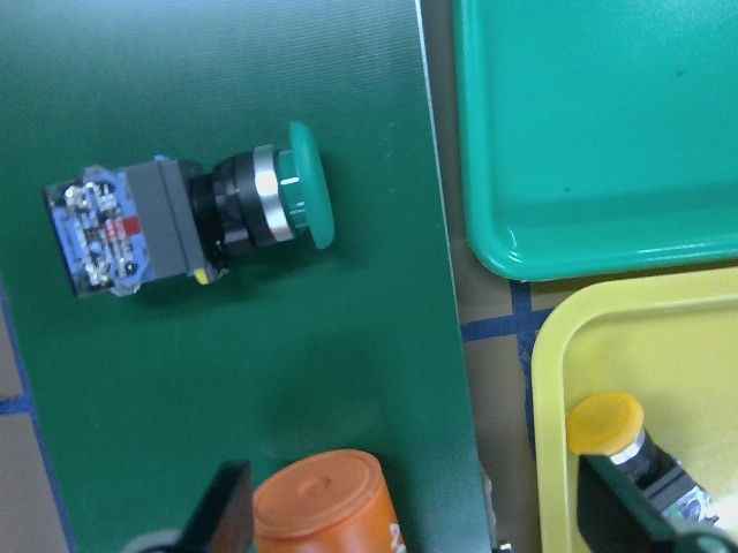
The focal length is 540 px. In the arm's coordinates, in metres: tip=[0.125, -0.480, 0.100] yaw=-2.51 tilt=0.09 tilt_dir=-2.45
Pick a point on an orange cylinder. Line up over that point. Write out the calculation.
Orange cylinder: at (329, 507)
Spot straight below the gripper: (396, 425)
Offset right in the picture ≈ -0.026 m
Offset up in the picture ≈ -0.010 m
Picture right, in the arm's axes = (cos(yaw), sin(yaw)) = (cos(-2.51), sin(-2.51)) = (-0.807, -0.590)
Picture up, in the arm's axes = (-sin(yaw), cos(yaw)) = (0.590, -0.807)
Move = offset right * picture right + offset up * picture up = -0.026 * (-0.807, -0.590) + (-0.010) * (0.590, -0.807) = (0.015, 0.023) m
New position = tip + move = (0.125, -0.480) + (0.015, 0.023) = (0.140, -0.457) m
Length of the move = sqrt(0.015^2 + 0.023^2) = 0.027 m
Lined up to begin with (within 0.02 m)? 0.027 >= 0.02, so no
